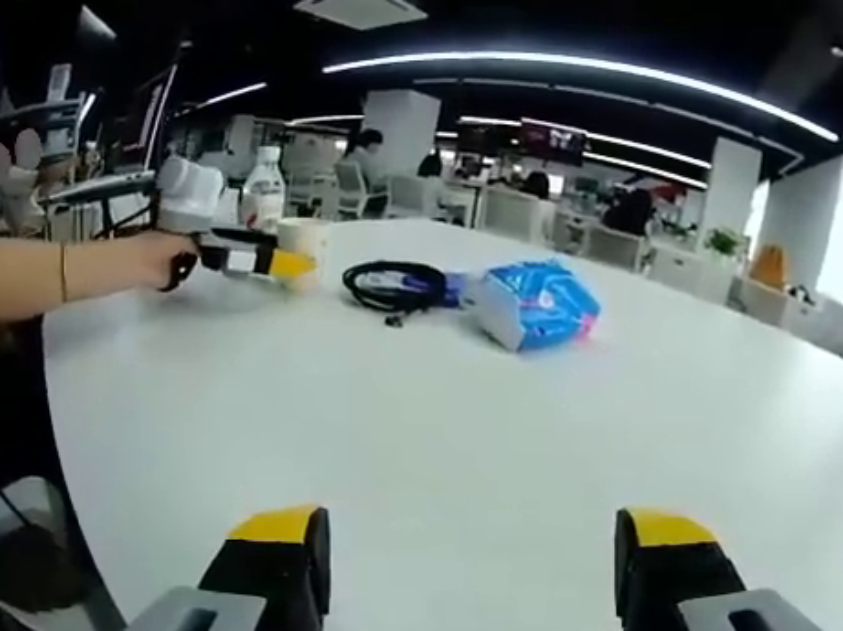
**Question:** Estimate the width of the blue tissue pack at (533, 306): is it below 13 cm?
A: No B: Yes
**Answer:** B

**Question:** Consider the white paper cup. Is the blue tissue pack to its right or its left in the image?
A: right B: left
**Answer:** A

